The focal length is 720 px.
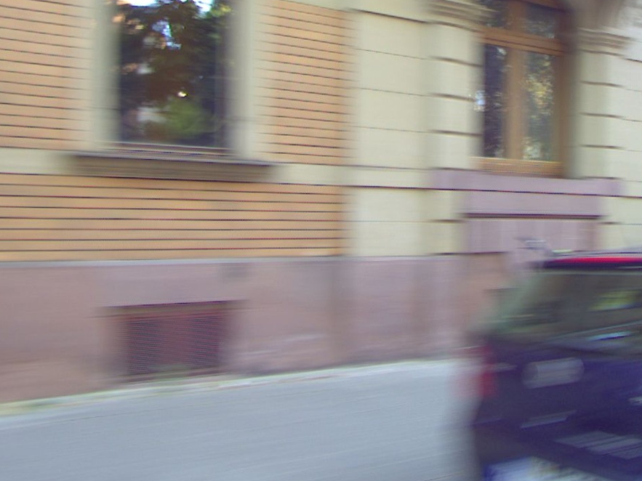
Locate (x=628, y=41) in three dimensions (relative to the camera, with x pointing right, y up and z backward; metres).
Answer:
(3.54, 2.21, -7.93)

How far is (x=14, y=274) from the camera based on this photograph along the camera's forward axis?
526cm

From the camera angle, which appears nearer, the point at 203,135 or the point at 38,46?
the point at 38,46

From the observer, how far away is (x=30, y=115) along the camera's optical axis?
17.2 feet

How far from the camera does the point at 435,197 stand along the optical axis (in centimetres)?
672

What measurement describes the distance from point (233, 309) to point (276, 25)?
233 cm

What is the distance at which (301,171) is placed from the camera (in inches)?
246

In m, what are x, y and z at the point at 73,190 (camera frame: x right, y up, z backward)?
(-1.83, 0.36, -5.46)

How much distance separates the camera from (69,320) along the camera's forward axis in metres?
5.44

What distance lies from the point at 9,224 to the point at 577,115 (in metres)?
5.71

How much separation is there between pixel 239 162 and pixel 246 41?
3.26 ft

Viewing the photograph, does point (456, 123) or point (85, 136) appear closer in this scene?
point (85, 136)

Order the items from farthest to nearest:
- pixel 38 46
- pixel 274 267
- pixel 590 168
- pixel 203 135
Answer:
1. pixel 590 168
2. pixel 203 135
3. pixel 274 267
4. pixel 38 46

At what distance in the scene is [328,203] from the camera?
6405 millimetres

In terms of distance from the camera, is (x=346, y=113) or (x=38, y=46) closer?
(x=38, y=46)

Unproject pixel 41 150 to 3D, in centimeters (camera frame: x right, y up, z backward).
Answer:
(-201, 63, -533)

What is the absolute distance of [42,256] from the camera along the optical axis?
210 inches

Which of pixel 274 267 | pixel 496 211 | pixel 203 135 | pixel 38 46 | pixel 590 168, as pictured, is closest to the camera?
pixel 38 46

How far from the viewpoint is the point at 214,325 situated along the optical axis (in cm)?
601

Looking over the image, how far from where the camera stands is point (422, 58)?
667cm

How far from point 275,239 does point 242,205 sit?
1.33 feet

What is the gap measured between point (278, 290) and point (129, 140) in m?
1.69

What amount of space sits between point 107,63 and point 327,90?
6.19 feet
